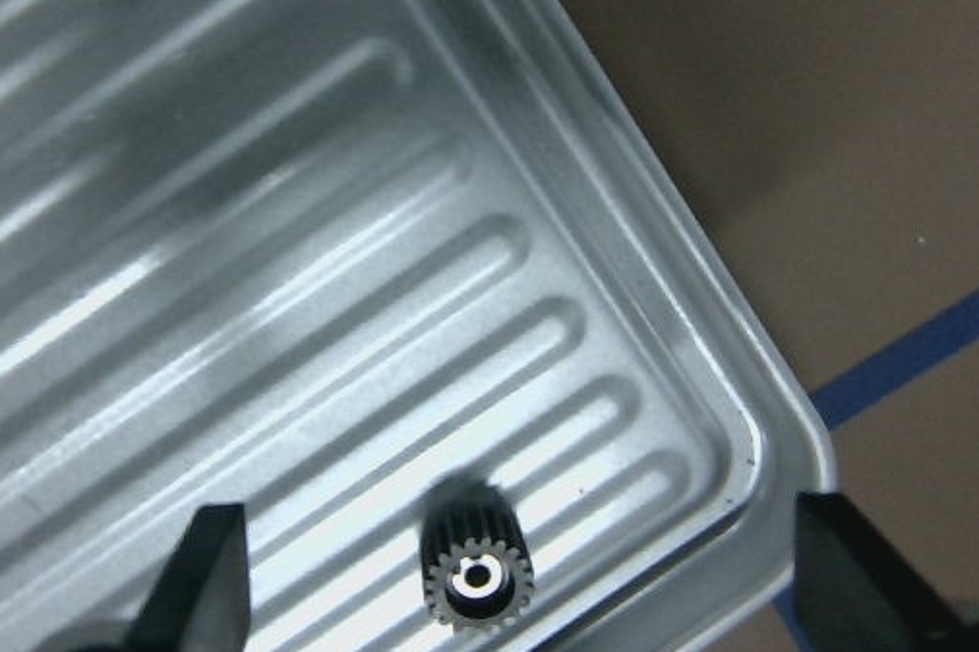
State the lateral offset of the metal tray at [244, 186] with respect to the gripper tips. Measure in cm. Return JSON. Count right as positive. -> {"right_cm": -5}
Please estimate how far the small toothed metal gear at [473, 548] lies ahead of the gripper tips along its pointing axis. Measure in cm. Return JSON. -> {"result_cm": 1}
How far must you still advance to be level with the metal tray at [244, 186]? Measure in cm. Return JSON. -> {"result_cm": 1}
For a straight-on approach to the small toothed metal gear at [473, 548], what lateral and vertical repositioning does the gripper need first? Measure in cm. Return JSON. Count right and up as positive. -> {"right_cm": -1, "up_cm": -1}
